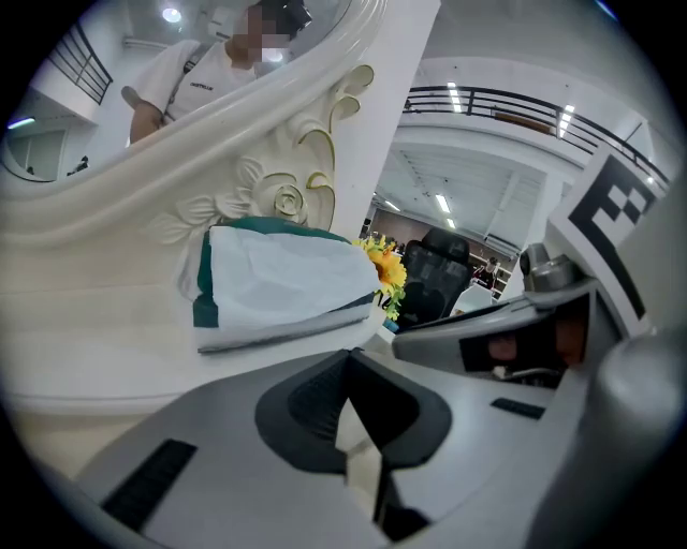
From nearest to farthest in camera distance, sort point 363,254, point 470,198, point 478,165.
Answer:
point 363,254
point 478,165
point 470,198

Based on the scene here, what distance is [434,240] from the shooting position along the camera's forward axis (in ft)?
3.52

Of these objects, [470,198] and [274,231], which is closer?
[274,231]

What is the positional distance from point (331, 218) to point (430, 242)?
1.07 metres

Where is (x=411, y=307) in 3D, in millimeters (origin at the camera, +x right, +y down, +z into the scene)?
(482, 241, 1144)

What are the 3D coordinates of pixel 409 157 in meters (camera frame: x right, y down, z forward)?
(1.205, -2.265, 2.600)

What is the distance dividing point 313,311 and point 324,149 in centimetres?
18.9

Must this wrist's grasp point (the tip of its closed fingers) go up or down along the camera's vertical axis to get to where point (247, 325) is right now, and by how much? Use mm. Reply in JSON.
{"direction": "up", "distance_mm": 25}

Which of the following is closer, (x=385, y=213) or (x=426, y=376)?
(x=426, y=376)

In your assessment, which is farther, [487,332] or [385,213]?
[385,213]

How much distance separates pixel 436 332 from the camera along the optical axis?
3.45 inches

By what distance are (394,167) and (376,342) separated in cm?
395.8

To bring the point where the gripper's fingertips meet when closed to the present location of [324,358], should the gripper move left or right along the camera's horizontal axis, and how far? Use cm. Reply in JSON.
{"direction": "left", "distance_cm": 2.1}

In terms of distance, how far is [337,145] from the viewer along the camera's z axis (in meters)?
0.21

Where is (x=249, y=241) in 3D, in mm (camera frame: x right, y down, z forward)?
(-67, -23, 101)

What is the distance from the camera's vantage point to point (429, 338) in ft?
0.29

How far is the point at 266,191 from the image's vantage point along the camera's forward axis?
14.2 centimetres

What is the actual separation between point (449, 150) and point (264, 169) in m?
2.69

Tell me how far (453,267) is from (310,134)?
1.18 m

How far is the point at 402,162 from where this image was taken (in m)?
2.78

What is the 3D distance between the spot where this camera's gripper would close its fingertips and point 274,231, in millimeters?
113

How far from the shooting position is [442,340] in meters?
0.08

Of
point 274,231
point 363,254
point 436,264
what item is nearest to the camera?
point 274,231

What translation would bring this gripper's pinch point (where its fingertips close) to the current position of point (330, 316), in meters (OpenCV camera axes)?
(-0.022, -0.018, 0.024)

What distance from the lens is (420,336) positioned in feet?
0.31

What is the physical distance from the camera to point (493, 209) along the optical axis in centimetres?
285.2

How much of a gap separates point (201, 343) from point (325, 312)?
0.09 meters
